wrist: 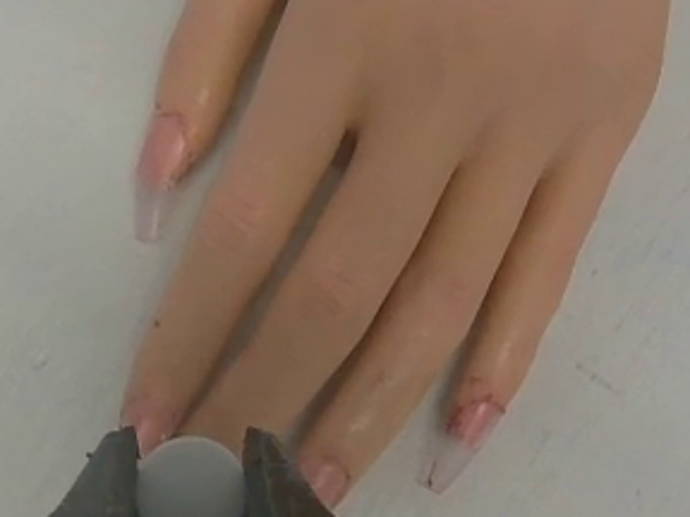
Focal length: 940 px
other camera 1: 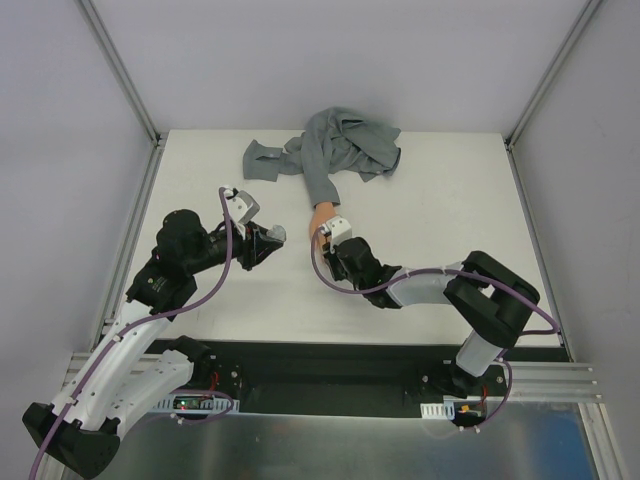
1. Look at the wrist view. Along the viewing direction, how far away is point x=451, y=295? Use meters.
0.170 m
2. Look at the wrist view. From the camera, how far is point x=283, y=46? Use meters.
0.170 m
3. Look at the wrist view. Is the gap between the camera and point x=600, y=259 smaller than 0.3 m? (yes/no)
yes
